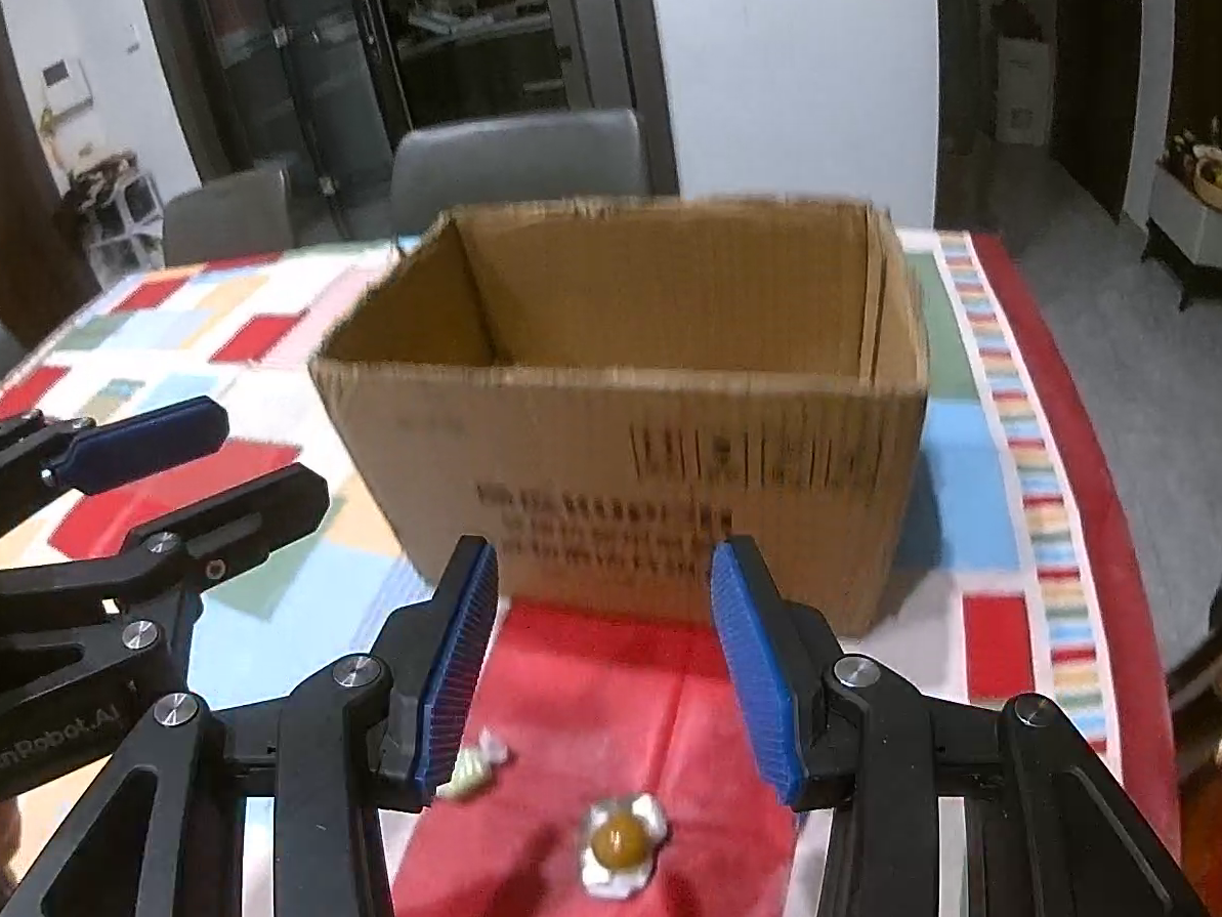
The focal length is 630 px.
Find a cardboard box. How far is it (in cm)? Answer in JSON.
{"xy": [603, 389], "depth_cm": 19.8}
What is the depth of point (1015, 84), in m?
2.494
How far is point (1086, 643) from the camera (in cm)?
22.0
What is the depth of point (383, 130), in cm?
162.6
